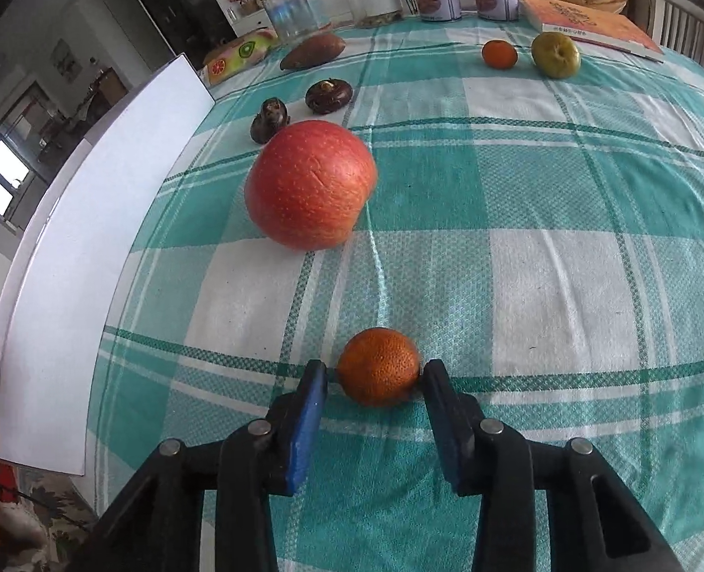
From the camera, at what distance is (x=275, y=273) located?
0.572 ft

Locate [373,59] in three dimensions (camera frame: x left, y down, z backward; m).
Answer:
(-0.019, -0.252, -0.277)

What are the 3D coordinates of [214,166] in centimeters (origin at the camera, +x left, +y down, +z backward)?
(13.5, -11.5, -26.3)

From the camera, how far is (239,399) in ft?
0.477

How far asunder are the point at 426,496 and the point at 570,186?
0.179 metres

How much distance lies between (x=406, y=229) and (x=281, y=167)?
0.073 m

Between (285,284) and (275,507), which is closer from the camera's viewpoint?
(275,507)

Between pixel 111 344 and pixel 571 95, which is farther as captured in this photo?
pixel 111 344

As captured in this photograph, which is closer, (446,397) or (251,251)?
(446,397)

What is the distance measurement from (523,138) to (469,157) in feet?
0.148

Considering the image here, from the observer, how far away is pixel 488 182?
0.159 meters

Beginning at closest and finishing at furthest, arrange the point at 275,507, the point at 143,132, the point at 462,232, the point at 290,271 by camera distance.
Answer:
the point at 275,507
the point at 462,232
the point at 290,271
the point at 143,132

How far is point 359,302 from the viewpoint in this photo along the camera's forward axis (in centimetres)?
14.9

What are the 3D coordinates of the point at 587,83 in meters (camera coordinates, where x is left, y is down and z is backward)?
(-0.214, -0.192, -0.176)

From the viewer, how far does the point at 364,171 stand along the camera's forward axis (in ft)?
0.450

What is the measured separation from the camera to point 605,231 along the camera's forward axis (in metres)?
0.123

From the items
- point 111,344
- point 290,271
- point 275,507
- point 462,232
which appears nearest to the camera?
point 275,507

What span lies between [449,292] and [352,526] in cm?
11.5

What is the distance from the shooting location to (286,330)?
155mm

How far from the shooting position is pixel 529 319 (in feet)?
0.394

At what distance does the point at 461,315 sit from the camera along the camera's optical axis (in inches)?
5.15

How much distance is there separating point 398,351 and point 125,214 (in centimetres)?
30.0

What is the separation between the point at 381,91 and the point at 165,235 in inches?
9.11
